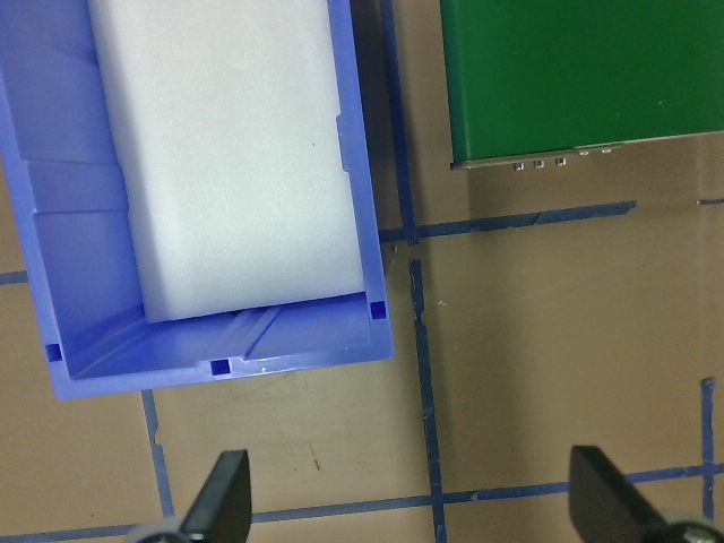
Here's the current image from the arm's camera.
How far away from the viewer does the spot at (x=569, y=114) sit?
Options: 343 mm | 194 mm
343 mm
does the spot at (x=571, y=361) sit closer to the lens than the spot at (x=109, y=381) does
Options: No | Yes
No
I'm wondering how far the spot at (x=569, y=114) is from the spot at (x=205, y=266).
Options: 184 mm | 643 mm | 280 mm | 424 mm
280 mm
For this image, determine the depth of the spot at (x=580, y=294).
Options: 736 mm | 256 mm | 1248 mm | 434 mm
434 mm
